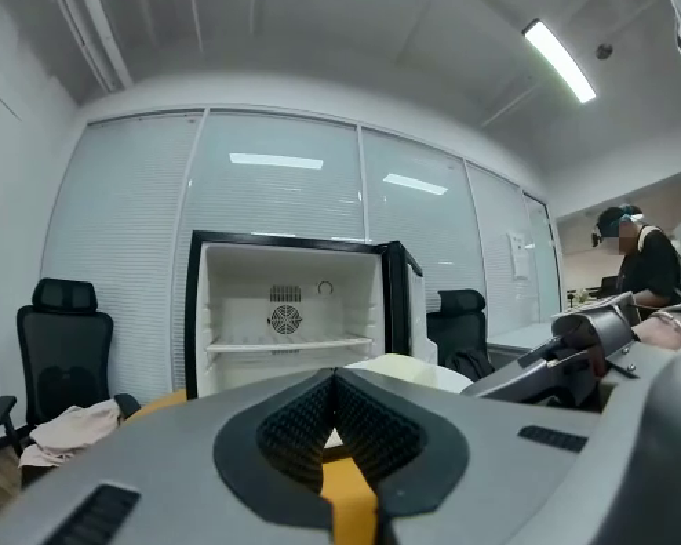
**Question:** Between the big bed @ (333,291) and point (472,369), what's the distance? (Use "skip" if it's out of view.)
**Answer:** skip

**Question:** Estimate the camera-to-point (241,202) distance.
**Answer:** Along the camera's viewing axis, point (241,202) is 100.8 cm out.

